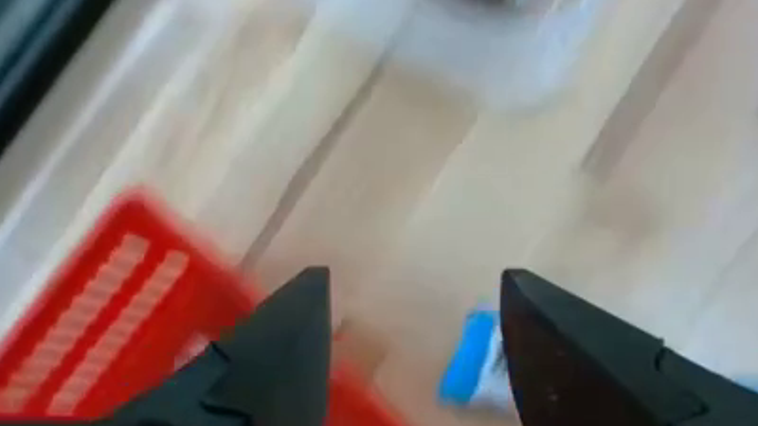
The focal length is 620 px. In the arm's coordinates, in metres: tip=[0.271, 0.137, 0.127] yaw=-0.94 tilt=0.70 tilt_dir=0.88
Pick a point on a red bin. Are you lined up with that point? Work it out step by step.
Red bin: at (112, 336)
Going straight down, the gripper lands at: (460, 345)
Gap right in the picture ≈ -0.134 m
Gap up in the picture ≈ 0.005 m
Picture right, in the arm's axes = (cos(yaw), sin(yaw)) = (cos(-0.94), sin(-0.94)) = (0.590, -0.808)
Picture up, in the arm's axes = (-sin(yaw), cos(yaw)) = (0.808, 0.590)
Move = gap right * picture right + gap up * picture up = -0.134 * (0.590, -0.808) + 0.005 * (0.808, 0.590) = (-0.075, 0.111) m
Target = tip + move = (0.271, 0.137) + (-0.075, 0.111) = (0.196, 0.248) m
Length of the move = sqrt((-0.075)^2 + 0.111^2) = 0.134 m
Lined up (within 0.02 m)? 0.134 >= 0.02, so no
